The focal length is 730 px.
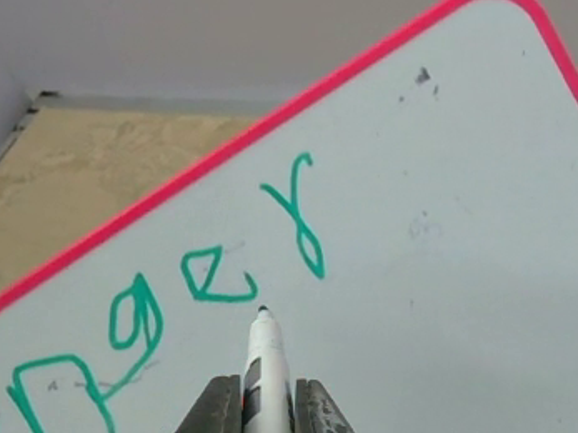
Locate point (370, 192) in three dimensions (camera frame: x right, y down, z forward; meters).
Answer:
(0.030, -0.009, 0.268)

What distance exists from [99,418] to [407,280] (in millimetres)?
126

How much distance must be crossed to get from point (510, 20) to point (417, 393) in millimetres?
140

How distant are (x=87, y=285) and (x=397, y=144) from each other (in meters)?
0.12

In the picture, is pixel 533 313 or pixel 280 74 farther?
pixel 280 74

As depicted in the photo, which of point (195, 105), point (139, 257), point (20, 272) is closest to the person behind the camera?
point (139, 257)

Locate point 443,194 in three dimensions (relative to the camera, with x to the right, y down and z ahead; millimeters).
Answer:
(57, -8, 269)

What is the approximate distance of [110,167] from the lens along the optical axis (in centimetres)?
73.3

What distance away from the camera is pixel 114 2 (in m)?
0.71

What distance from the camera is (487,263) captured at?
26.9 cm

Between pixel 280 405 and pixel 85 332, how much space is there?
155mm

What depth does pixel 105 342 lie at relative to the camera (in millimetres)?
264

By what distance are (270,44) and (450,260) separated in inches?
17.39

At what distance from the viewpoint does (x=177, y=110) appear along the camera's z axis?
75.5 centimetres

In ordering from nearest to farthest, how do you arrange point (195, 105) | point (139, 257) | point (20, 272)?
point (139, 257) → point (20, 272) → point (195, 105)

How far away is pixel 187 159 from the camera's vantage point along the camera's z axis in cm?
69.7

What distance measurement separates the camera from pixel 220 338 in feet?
0.88

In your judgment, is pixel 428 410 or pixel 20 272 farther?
pixel 20 272

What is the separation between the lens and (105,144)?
2.502 ft

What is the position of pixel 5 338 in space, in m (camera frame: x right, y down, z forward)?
(-0.104, 0.045, 0.261)

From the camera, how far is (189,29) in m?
0.70

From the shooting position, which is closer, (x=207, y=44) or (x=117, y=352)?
(x=117, y=352)

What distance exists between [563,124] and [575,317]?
0.238ft
